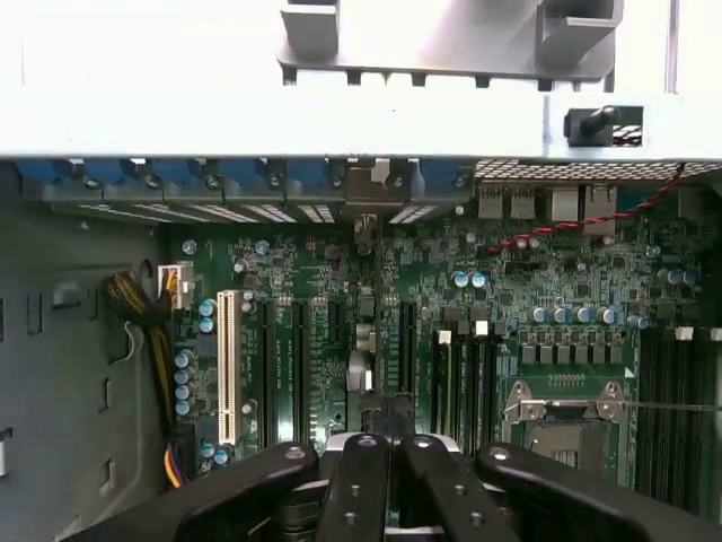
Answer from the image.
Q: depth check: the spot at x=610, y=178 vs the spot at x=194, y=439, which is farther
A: The spot at x=194, y=439
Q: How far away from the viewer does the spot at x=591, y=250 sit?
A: 26.0cm
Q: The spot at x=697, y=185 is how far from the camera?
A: 22.9cm
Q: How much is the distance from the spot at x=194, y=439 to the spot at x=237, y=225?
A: 12.6cm
